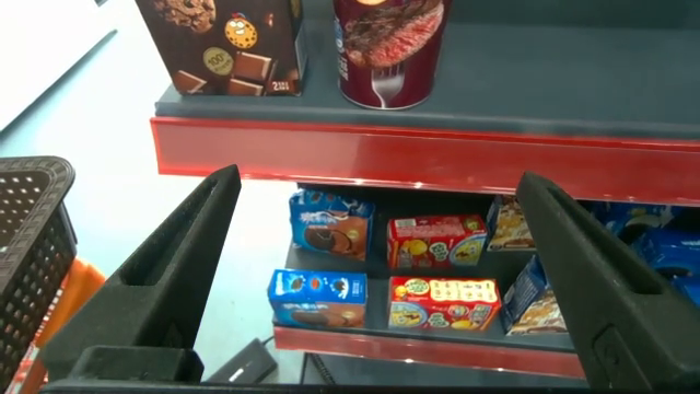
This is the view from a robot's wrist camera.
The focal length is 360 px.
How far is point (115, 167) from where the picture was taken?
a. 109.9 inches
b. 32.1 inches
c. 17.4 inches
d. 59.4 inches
d

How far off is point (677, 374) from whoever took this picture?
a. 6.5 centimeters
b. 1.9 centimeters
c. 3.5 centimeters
a

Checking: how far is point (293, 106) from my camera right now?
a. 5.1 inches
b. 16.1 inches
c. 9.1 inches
c

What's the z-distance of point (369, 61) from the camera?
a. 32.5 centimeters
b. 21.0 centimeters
b

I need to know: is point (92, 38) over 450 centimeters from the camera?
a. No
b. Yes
a

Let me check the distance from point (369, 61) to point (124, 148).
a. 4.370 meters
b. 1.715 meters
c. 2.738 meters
b

